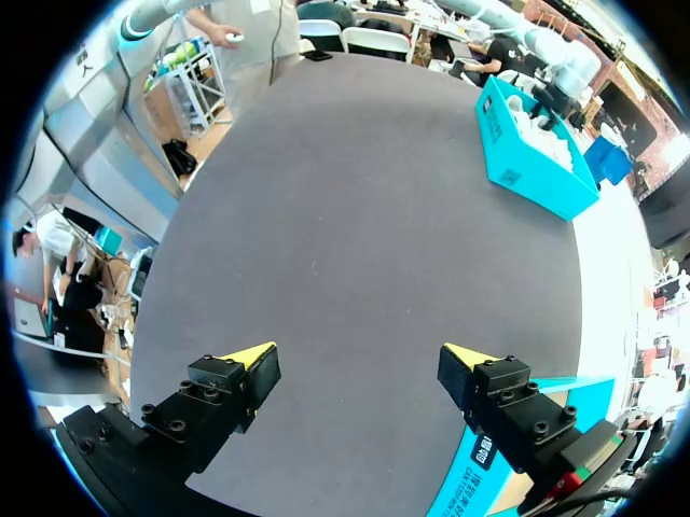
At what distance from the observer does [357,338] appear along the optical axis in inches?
12.37

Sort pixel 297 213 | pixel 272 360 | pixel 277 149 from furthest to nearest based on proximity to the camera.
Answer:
pixel 277 149
pixel 297 213
pixel 272 360

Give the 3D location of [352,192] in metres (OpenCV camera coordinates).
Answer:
(-0.014, -0.129, 0.389)

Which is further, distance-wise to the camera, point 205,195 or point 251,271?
point 205,195

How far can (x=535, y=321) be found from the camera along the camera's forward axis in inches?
13.28

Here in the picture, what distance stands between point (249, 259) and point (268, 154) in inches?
9.20

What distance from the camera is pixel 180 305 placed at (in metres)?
0.302

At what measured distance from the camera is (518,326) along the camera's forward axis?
1.091ft

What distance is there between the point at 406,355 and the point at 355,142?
0.418 metres

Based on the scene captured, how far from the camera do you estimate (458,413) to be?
0.283m

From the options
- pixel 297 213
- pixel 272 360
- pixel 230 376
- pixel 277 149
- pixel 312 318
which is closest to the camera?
pixel 230 376

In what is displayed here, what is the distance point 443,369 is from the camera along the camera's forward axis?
101mm

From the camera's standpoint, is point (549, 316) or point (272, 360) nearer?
point (272, 360)

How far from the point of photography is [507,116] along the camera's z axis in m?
0.340

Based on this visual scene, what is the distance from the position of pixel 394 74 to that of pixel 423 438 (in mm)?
964

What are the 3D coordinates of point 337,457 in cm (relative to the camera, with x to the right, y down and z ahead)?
(-3.4, 29.3, 25.2)

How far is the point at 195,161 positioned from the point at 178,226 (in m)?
1.454

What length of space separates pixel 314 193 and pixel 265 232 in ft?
0.358

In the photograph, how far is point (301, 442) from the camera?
257 millimetres

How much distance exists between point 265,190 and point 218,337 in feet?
0.895

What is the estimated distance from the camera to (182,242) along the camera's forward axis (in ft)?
1.106

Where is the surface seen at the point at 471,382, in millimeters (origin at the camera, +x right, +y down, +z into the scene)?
(42, 45, 70)
